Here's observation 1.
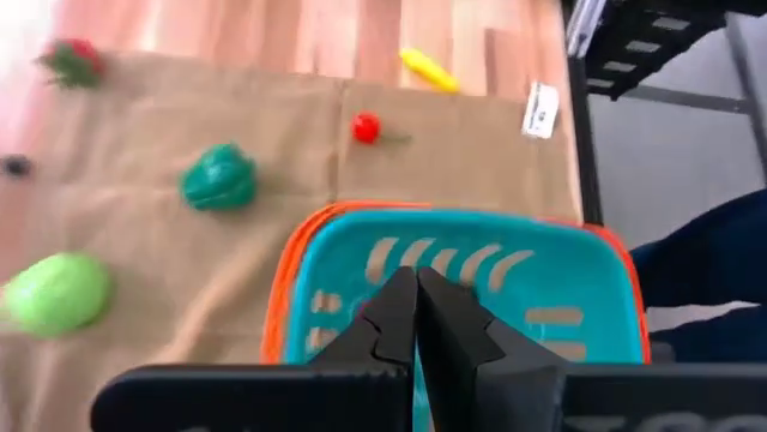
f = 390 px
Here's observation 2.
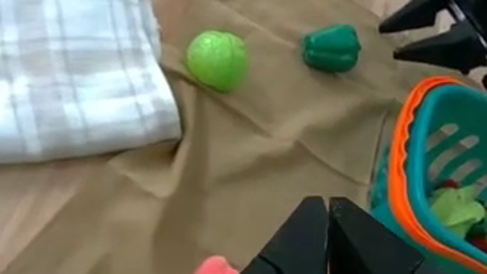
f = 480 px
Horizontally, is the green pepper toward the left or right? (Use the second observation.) right
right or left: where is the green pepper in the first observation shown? left
